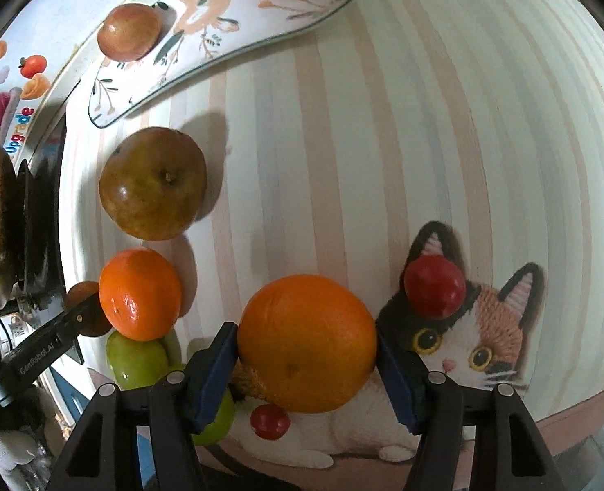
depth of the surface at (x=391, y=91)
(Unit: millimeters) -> Roughly 115 millimeters from the viewpoint.
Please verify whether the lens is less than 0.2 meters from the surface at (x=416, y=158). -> yes
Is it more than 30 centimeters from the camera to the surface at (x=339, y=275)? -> no
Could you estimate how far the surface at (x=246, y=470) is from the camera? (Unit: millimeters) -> The surface at (x=246, y=470) sits about 166 millimeters away.
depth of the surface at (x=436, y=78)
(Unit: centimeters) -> About 10.6 centimeters.
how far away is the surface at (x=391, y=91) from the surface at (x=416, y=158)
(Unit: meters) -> My estimate is 0.041 meters.
